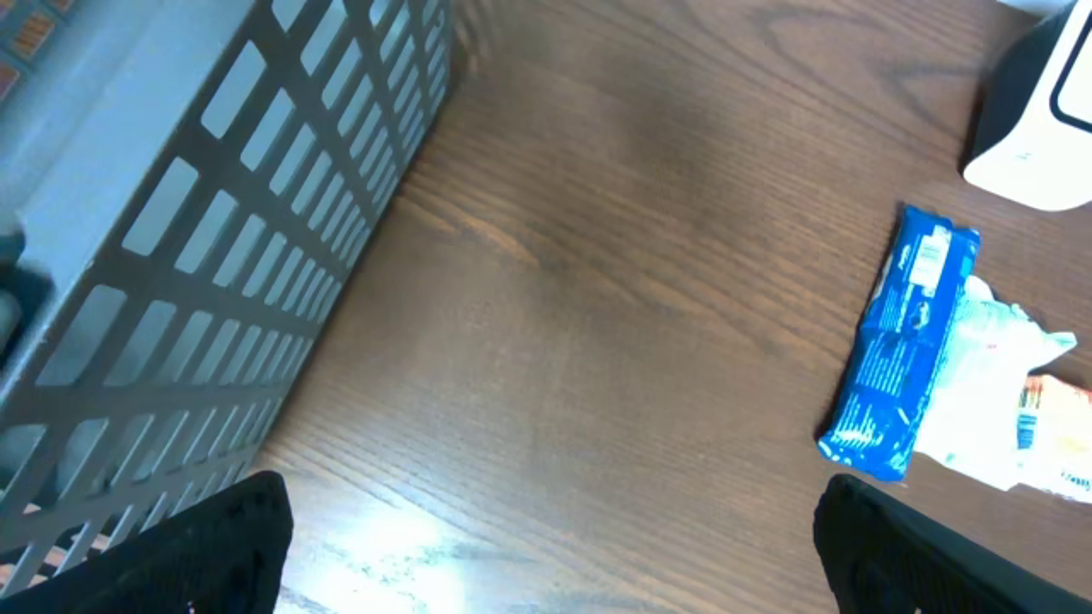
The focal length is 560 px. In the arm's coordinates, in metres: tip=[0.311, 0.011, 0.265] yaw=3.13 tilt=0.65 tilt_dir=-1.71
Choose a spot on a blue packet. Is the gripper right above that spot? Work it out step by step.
Blue packet: at (865, 442)
Where the gripper would land: (504, 438)
Offset right in the image ≈ 0.237 m
Offset up in the image ≈ 0.000 m
Image right, in the arm's axes = (cos(yaw), sin(yaw)) = (cos(3.13), sin(3.13)) = (-1.000, 0.012)
Image up, in the arm's axes = (-sin(yaw), cos(yaw)) = (-0.012, -1.000)
Move = offset right * image right + offset up * image up = 0.237 * (-1.000, 0.012) + 0.000 * (-0.012, -1.000) = (-0.237, 0.003) m
Target = tip + move = (0.311, 0.011) + (-0.237, 0.003) = (0.074, 0.014) m
Distance to move = sqrt((-0.237)^2 + 0.003^2) = 0.237 m
Lined up (within 0.02 m)? 0.237 >= 0.02, so no
